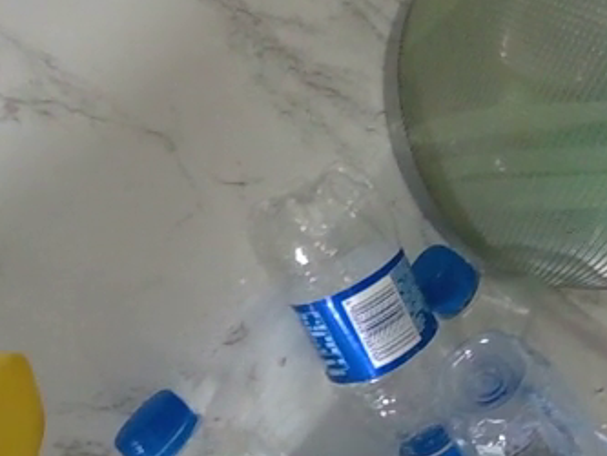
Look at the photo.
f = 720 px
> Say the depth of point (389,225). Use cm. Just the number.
32.2
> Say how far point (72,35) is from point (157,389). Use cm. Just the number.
16.2
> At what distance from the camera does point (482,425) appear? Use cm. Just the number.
28.3
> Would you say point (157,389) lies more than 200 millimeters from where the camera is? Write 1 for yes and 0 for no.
1
